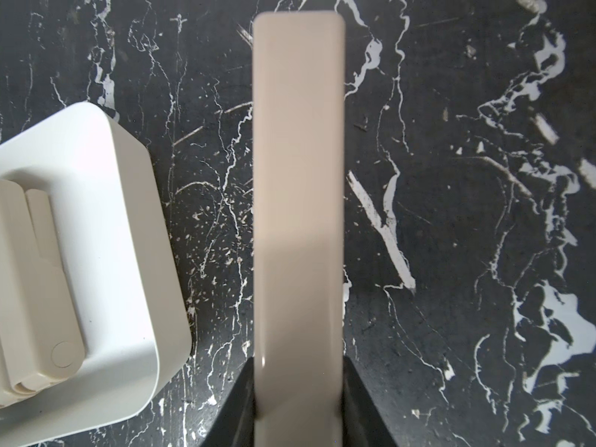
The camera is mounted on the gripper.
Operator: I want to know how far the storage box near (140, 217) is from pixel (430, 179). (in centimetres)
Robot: 18.8 cm or so.
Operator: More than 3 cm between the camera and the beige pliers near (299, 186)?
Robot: yes
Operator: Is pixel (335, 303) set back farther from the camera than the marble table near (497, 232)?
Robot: no
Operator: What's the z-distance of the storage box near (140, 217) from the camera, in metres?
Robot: The storage box near (140, 217) sits about 0.166 m away.
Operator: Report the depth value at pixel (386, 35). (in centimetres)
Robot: 17.4 cm from the camera.
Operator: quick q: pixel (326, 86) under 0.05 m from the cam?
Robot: no
